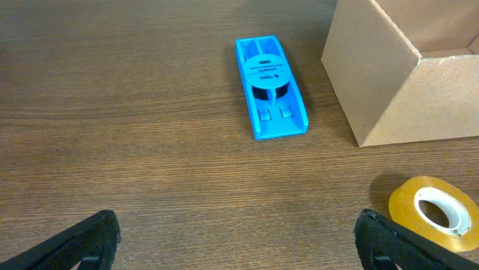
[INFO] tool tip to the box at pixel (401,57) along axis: 10.2 centimetres
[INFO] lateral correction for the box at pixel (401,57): right by 11.1 centimetres
